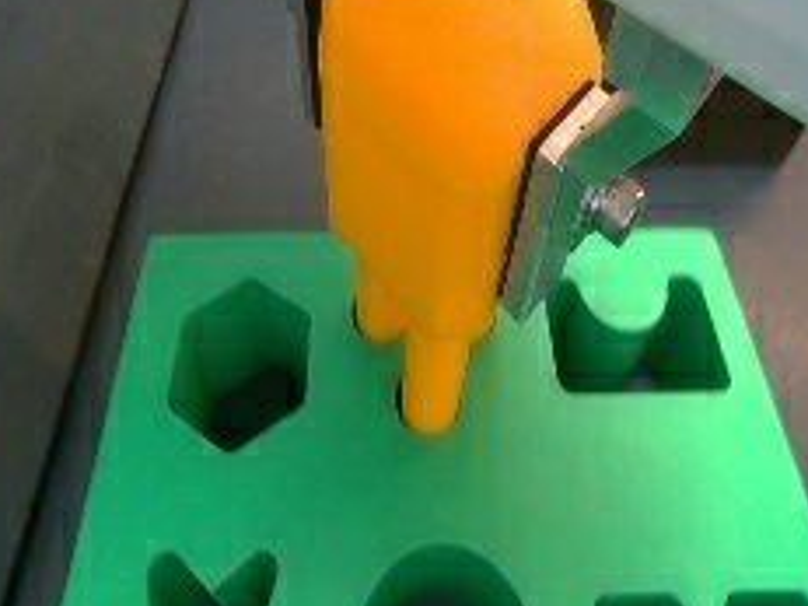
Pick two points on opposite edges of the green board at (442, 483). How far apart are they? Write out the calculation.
Actual size ≈ 22.9 cm
Opposite edges: (92, 483), (799, 483)
Apparent size = 799 - 92 = 707 px
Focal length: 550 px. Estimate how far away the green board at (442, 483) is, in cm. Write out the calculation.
Distance = focal length · actual size / apparent size = 550 · 22.9 / 707 = 17.8 cm
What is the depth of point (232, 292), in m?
0.21
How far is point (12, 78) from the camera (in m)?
0.25
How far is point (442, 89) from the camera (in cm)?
12.3
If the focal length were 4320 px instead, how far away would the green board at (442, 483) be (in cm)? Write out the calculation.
Distance = focal length · actual size / apparent size = 4320 · 22.9 / 707 = 139.9 cm
